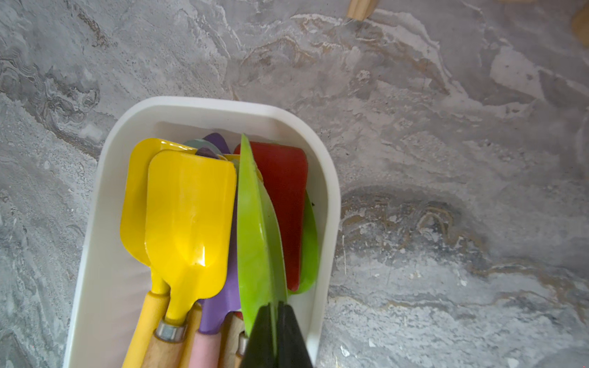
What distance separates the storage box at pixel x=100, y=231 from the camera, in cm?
15.4
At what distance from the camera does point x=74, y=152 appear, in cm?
24.9
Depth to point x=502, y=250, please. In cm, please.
15.3
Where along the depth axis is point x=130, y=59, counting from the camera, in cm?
23.4
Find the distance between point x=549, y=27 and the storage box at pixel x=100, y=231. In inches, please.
12.3
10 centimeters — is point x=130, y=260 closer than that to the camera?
no
